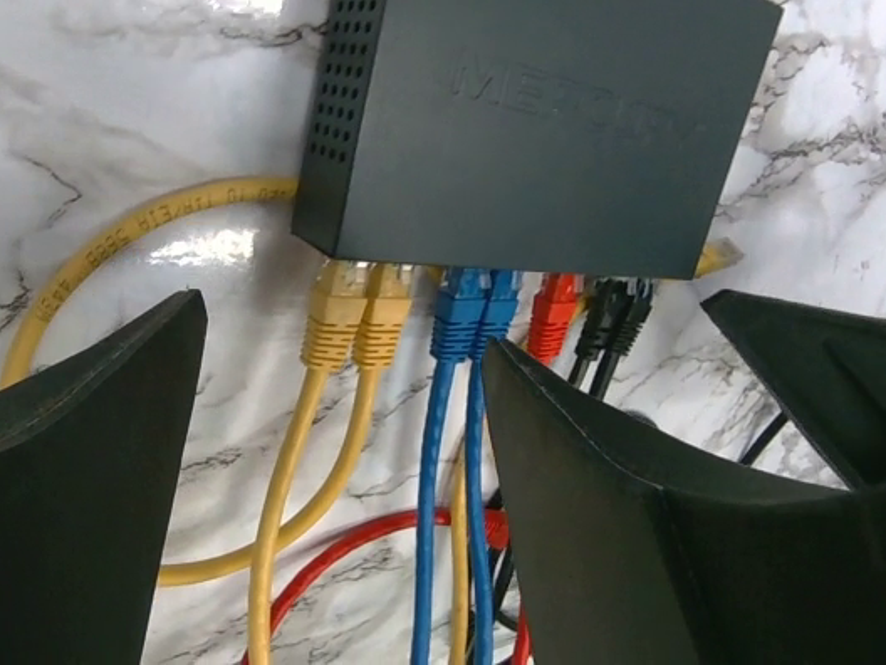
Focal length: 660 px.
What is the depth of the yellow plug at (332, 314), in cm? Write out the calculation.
Actual size: about 1.3 cm
Edges: (309, 311), (359, 319)
Size in pixels = sqrt((359 - 309)^2 + (319 - 311)^2) = 51 px
Depth = focal length * actual size / size in pixels = 660 * 1.3 / 51 = 16.8 cm
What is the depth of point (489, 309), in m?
0.20
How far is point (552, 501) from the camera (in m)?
0.10
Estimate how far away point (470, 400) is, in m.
0.22
